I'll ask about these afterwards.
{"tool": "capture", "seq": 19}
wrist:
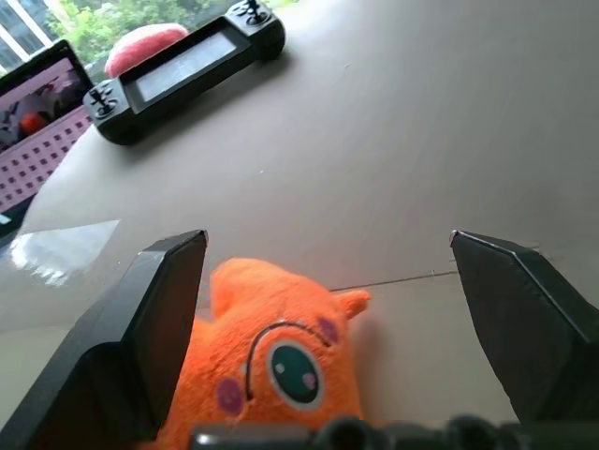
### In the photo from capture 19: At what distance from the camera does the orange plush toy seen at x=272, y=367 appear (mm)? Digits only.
104

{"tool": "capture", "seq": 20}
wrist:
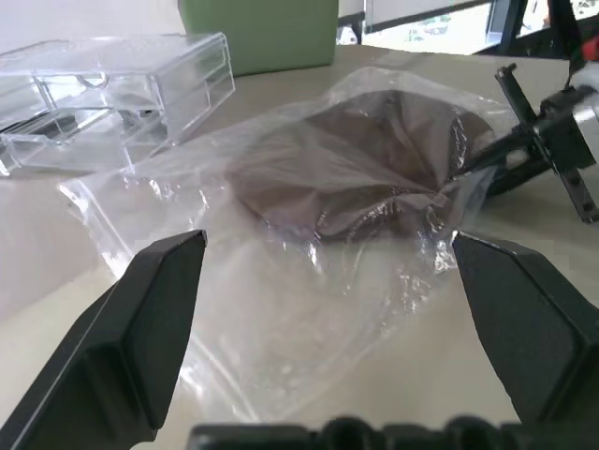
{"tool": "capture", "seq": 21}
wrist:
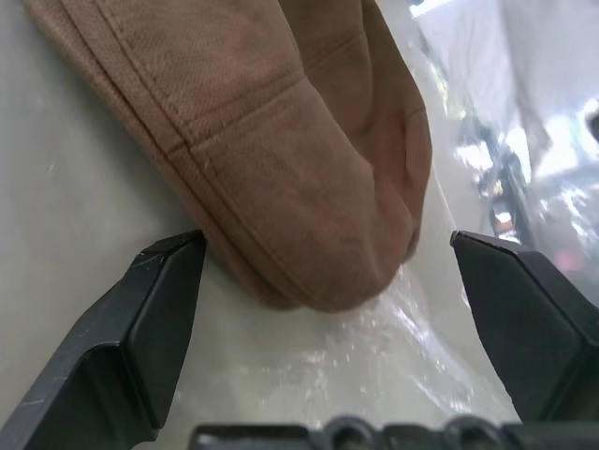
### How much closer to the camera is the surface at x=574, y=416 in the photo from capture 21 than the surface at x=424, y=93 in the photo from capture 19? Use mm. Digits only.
163

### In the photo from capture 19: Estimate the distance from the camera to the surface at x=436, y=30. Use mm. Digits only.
267

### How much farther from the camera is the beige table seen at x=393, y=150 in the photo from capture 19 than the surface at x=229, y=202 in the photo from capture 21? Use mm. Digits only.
120

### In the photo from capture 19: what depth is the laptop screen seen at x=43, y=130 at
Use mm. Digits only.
544

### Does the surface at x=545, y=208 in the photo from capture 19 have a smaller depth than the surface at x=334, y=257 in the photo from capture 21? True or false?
False

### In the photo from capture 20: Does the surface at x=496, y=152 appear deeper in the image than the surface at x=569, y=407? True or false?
True

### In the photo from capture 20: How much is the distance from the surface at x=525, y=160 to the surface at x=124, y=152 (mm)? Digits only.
343

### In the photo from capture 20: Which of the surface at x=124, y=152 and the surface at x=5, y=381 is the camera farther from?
surface at x=124, y=152

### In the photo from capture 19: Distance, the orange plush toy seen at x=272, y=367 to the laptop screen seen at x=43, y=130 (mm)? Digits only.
608

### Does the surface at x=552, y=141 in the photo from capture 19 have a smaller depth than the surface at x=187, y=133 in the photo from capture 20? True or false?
True

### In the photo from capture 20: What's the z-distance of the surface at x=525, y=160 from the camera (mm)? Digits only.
247

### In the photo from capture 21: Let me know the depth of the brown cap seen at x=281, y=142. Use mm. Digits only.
89

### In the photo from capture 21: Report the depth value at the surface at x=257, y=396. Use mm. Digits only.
109

